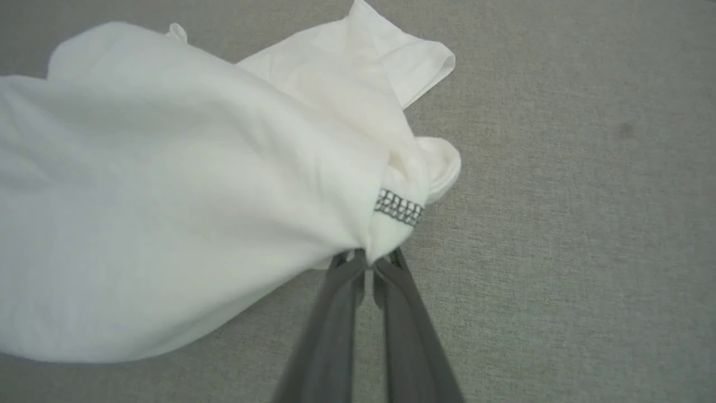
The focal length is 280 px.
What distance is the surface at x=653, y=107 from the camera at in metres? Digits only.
0.182
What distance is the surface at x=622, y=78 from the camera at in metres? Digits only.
0.191
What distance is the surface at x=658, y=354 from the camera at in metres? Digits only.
0.135
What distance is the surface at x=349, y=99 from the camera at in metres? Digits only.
0.159
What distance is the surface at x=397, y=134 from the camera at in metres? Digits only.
0.145
